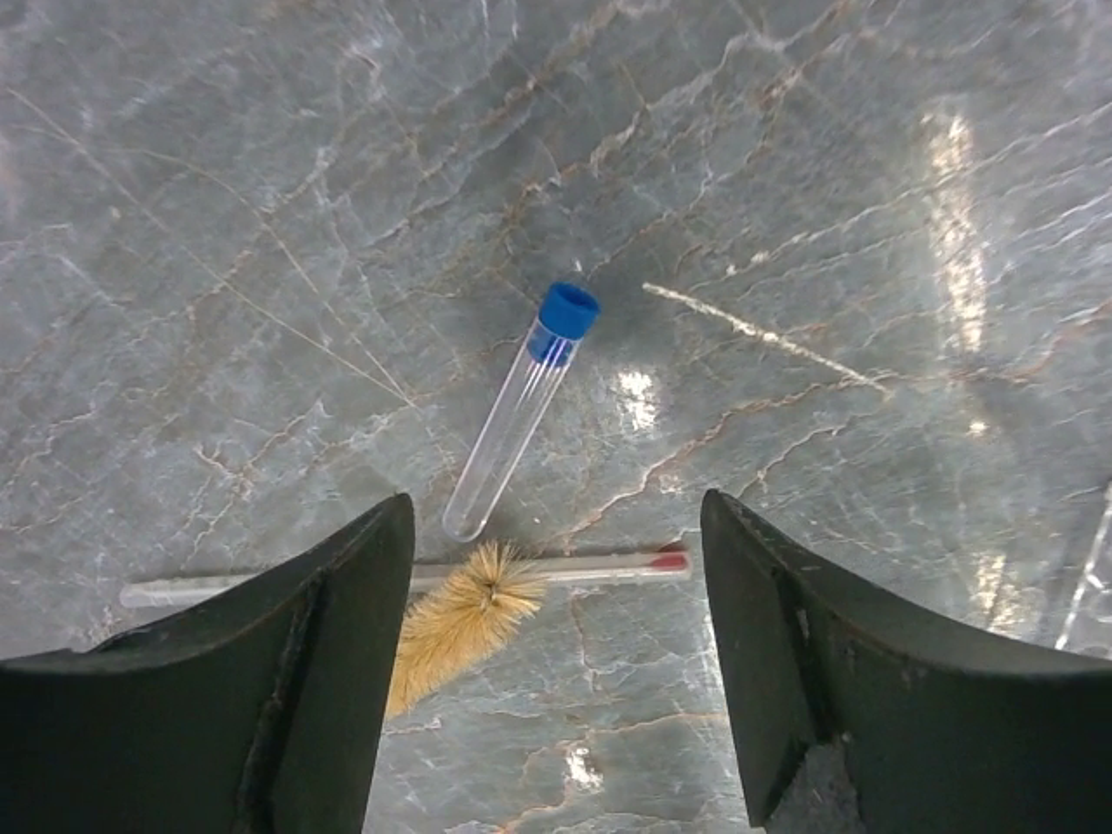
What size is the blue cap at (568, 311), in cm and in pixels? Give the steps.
Real size ≈ 1.3 cm
Opposite edges: (544, 299), (592, 323)
Size in the image = √((592 - 544)² + (323 - 299)²) = 54 px
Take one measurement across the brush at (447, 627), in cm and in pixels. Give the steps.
Real size ≈ 2.6 cm
Opposite edges: (421, 599), (477, 661)
Size in the image = √((477 - 421)² + (661 - 599)²) = 84 px
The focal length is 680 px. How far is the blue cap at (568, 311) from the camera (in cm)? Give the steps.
Depth = focal length × real size / size in the image = 680 × 1.3 / 54 = 16.4 cm
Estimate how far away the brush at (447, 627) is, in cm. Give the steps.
Depth = focal length × real size / size in the image = 680 × 2.6 / 84 = 21.0 cm
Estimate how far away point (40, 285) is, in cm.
19.6
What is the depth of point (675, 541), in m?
0.202
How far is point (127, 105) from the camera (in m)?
0.168
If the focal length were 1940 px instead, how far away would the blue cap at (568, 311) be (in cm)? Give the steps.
Depth = focal length × real size / size in the image = 1940 × 1.3 / 54 = 46.7 cm
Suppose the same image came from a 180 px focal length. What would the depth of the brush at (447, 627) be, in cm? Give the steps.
Depth = focal length × real size / size in the image = 180 × 2.6 / 84 = 5.6 cm
